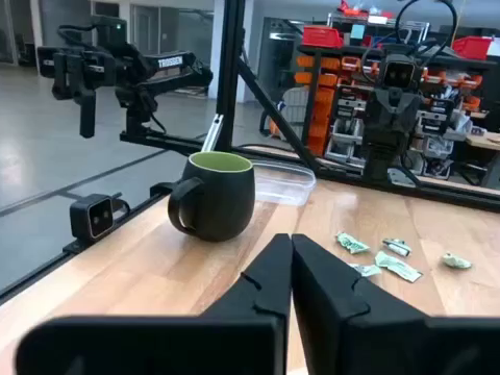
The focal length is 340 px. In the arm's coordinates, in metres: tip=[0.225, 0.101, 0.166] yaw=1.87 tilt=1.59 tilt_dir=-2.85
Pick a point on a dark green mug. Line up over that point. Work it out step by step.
Dark green mug: at (210, 199)
Where the gripper would land: below the image
Gap right in the image ~ -0.055 m
Gap up in the image ~ 0.292 m
Image right, in the arm's axes = (cos(yaw), sin(yaw)) = (cos(1.87), sin(1.87)) = (-0.295, 0.956)
Image up, in the arm's axes = (-sin(yaw), cos(yaw)) = (-0.956, -0.295)
Move = gap right * image right + gap up * image up = -0.055 * (-0.295, 0.956) + 0.292 * (-0.956, -0.295) = (-0.263, -0.139) m
Goal = tip + move = (0.225, 0.101) + (-0.263, -0.139) = (-0.038, -0.038) m
Distance to move = sqrt((-0.263)**2 + (-0.139)**2) = 0.297 m
Lined up before moving (within 0.02 m)? 0.297 >= 0.02, so no
